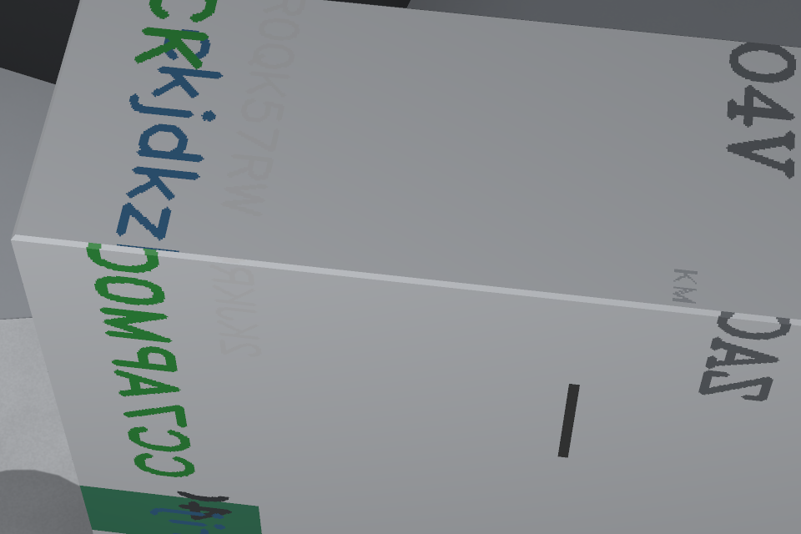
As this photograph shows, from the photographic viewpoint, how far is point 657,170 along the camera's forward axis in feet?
1.222

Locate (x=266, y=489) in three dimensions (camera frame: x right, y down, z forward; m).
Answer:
(-0.030, 0.050, 0.435)

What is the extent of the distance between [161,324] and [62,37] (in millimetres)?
205

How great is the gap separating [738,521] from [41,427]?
7.73 inches

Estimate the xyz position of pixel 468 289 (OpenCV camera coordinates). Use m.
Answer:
(0.013, 0.004, 0.358)

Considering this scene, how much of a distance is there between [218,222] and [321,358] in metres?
0.038

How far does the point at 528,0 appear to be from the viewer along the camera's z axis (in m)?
0.606

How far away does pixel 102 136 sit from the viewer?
376 millimetres

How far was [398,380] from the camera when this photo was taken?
1.275ft

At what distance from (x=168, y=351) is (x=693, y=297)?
10.7 centimetres

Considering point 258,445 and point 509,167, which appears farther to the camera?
point 258,445

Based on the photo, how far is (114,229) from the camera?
36.4cm

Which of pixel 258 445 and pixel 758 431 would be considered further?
pixel 258 445

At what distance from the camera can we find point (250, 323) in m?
0.377

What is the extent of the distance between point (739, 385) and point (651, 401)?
0.061ft

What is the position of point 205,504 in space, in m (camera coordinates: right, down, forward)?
(-0.045, 0.054, 0.446)

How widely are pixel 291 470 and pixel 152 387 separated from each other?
4.1 centimetres

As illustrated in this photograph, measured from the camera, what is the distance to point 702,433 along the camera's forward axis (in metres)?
0.391

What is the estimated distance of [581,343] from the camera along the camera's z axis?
1.209 ft

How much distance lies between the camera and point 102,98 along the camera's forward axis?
15.02 inches
